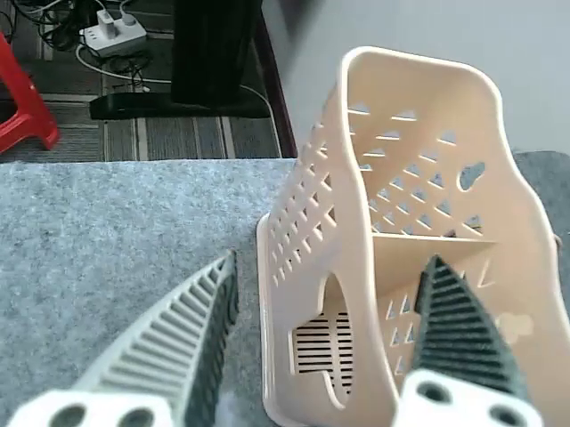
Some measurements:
(1) Tell me the distance from the viewpoint to the spot at (340, 389). Report lengths in cm.
Solution: 25.3
(2) Tell me whether the spot at (267, 345) is closer to the camera than the spot at (484, 115).
Solution: no
(3) Less than 20 cm from the camera: is that where the spot at (199, 213) is?
Solution: no
(4) The spot at (24, 326) is less than 50 cm from camera, true?
Solution: yes
(5) Tell me how far it is between the spot at (267, 345) and the spot at (180, 278). Report lengths in cm.
Solution: 6.7
(6) Quick one: depth of the spot at (180, 278) (cm)?
Solution: 24.7
(7) What's the camera's distance to the spot at (187, 275) (cm)?
Solution: 24.9
(8) Any idea how far the spot at (199, 213) is from the spot at (484, 115) (cm)?
Solution: 17.4
